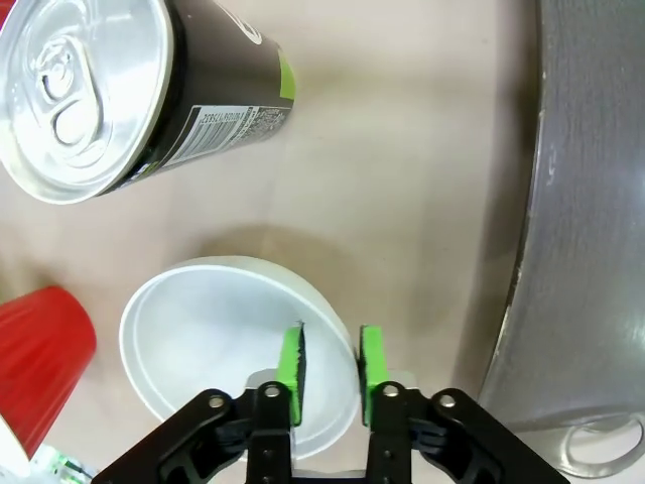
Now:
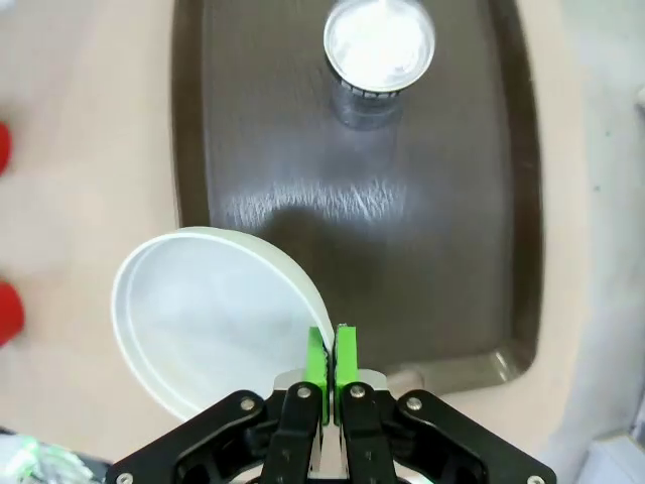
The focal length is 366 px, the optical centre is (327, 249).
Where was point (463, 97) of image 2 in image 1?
out of view
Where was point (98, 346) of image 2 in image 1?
hidden
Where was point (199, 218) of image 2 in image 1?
[522, 251]
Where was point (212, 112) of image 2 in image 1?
[560, 77]
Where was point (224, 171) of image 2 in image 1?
[565, 181]
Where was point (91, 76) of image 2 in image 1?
out of view
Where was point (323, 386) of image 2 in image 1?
on the gripper
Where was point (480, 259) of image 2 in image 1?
out of view
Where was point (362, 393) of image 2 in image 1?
on the gripper
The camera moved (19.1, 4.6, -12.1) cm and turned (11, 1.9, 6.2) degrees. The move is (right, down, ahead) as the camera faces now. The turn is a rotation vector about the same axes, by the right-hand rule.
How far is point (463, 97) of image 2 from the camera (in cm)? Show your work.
Same point in image 1: out of view, so can't triangulate
Depth ≈ 26.5 cm
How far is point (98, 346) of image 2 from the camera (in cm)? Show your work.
Same point in image 1: hidden, so can't triangulate
Depth ≈ 31.3 cm
